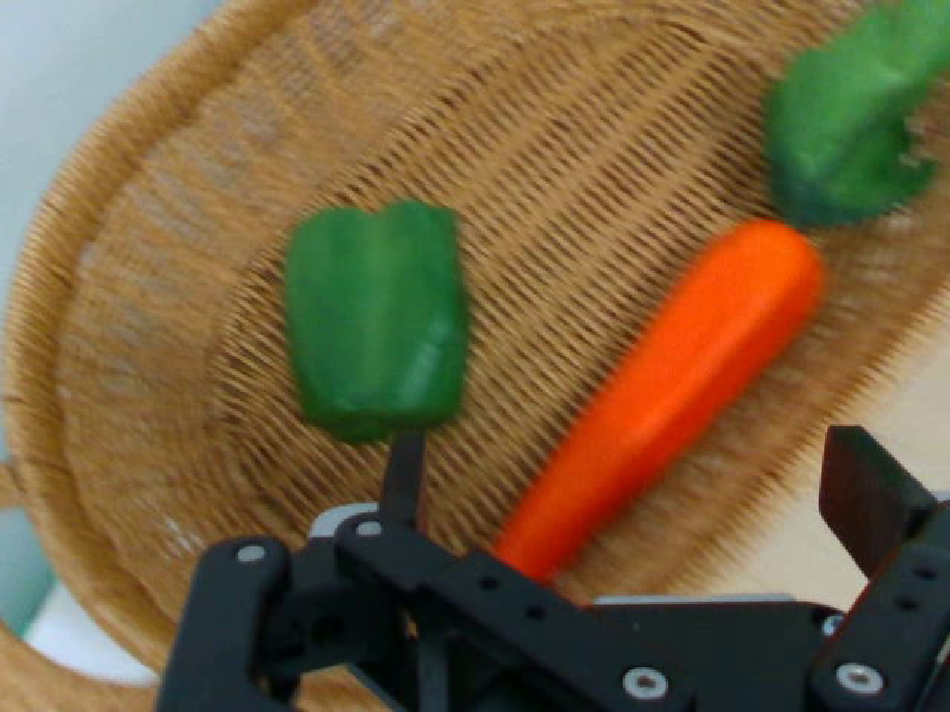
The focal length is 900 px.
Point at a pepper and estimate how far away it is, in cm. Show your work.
Position in the image: (374, 318)
Opposite edges: (366, 213), (389, 437)
Apparent size = √((389 - 366)² + (437 - 213)²) = 225 px
Actual size ≈ 7.6 cm
Depth = focal length × actual size / apparent size = 900 × 7.6 / 225 = 30.4 cm
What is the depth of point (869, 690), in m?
0.091
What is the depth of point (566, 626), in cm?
10.4
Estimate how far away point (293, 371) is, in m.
0.295
